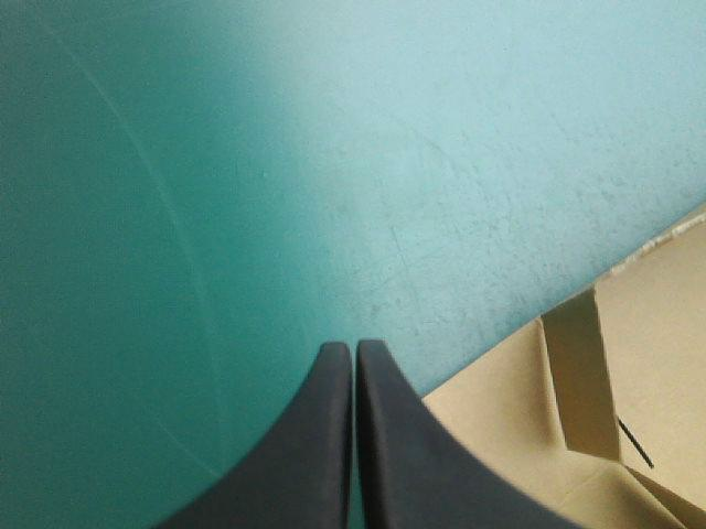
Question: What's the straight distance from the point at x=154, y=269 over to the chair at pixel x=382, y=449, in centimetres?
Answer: The camera can't see the chair from here.

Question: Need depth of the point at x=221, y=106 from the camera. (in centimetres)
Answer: around 43.3 cm

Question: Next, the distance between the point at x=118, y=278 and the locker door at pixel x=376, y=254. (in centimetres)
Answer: I don't see the locker door anywhere in the frame.

